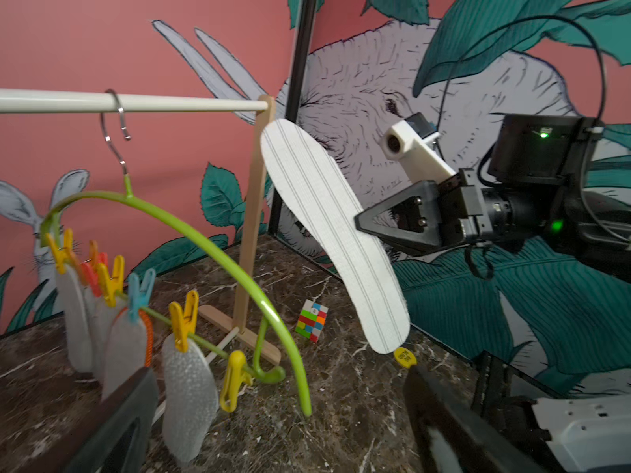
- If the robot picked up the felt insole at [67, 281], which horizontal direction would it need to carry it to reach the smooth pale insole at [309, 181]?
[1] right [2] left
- 1
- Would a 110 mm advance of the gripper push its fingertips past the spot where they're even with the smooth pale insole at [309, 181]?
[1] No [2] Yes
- 1
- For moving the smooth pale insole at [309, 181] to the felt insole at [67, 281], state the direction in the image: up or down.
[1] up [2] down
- 2
